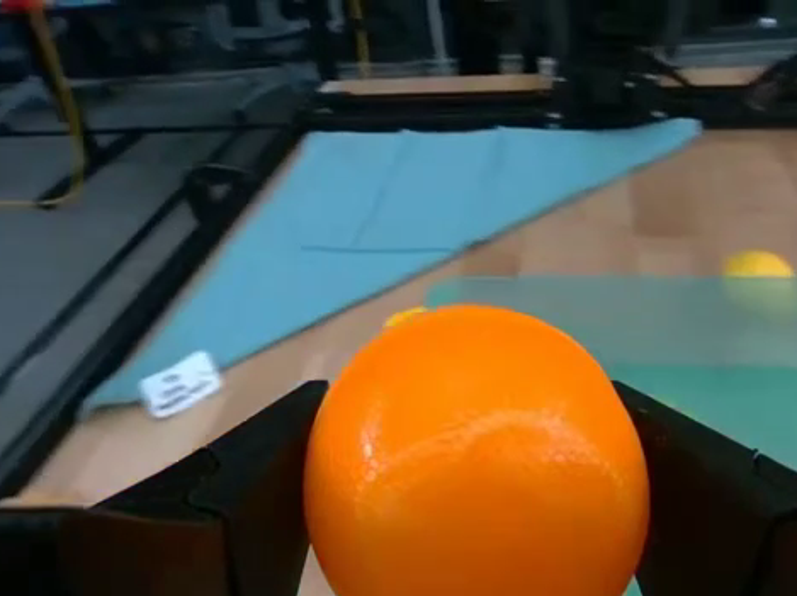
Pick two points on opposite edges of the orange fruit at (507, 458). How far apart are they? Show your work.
Real size: about 4.8 cm
Endpoints: (308, 458), (643, 458)
Size in pixels = 643 - 308 = 335 px
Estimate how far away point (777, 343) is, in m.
0.341
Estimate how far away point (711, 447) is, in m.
0.076
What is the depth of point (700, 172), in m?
0.530
